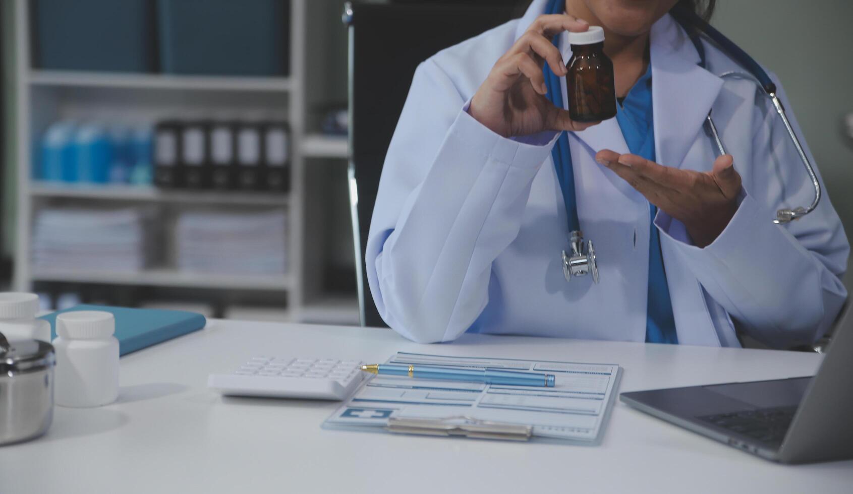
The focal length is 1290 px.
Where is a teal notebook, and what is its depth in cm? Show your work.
Location: (140, 324)
Edge pixels: (40, 318), (204, 326)
Size in the image = sqrt((204 - 40)^2 + (326 - 318)^2) = 164 px
True size: about 15.2 cm
Depth = focal length * true size / size in the image = 1290 * 15.2 / 164 = 119.6 cm
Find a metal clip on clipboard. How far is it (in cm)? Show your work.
Location: (460, 428)
Edge pixels: (387, 425), (532, 432)
Size in the image = sqrt((532 - 387)^2 + (432 - 425)^2) = 145 px
True size: about 10.4 cm
Depth = focal length * true size / size in the image = 1290 * 10.4 / 145 = 92.5 cm
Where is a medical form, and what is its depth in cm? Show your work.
Location: (487, 400)
Edge pixels: (326, 421), (615, 392)
Size in the image = sqrt((615 - 326)^2 + (421 - 392)^2) = 290 px
True size: about 22.2 cm
Depth = focal length * true size / size in the image = 1290 * 22.2 / 290 = 98.8 cm
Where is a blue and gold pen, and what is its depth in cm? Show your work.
Location: (464, 374)
Edge pixels: (361, 367), (553, 381)
Size in the image = sqrt((553 - 361)^2 + (381 - 367)^2) = 193 px
True size: about 15.5 cm
Depth = focal length * true size / size in the image = 1290 * 15.5 / 193 = 103.6 cm
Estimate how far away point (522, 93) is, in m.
1.237
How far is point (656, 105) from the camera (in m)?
1.415
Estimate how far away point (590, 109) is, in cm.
112.3
